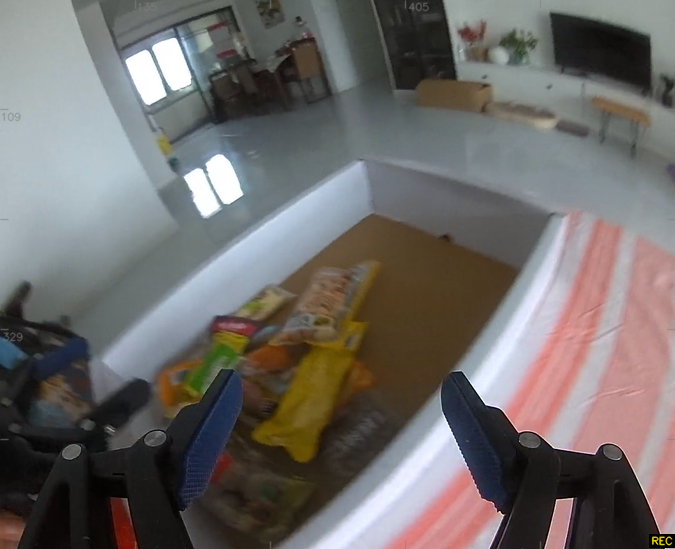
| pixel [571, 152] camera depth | 1.6 meters. |
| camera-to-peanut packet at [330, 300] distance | 0.3 meters. |
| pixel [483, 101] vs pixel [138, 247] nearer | Pixel [138, 247]. |
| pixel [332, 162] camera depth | 2.1 meters. |
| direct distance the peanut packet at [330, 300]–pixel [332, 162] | 1.9 meters. |
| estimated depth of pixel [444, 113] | 2.4 meters. |
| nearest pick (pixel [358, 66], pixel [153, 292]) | Pixel [153, 292]. |
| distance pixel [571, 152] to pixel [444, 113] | 1.2 meters. |
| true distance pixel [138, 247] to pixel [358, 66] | 3.6 meters. |
